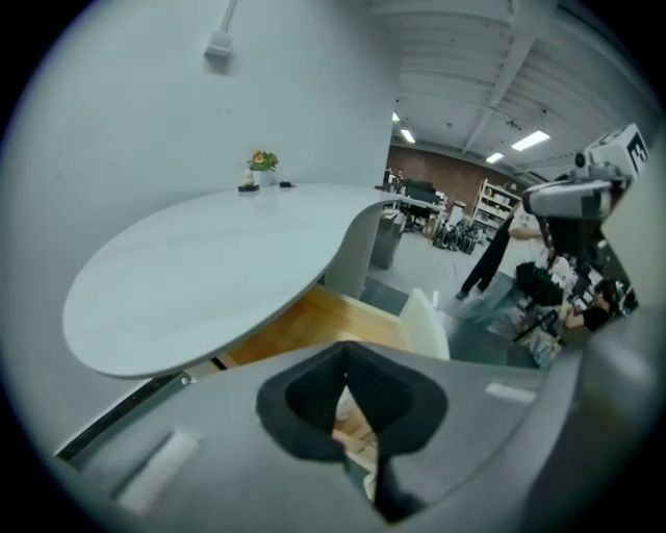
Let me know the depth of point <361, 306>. about 307 millimetres
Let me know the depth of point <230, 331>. about 91 millimetres
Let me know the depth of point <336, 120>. about 810 millimetres
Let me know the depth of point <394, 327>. about 287 millimetres
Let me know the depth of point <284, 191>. about 534 millimetres
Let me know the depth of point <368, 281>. about 1573 millimetres
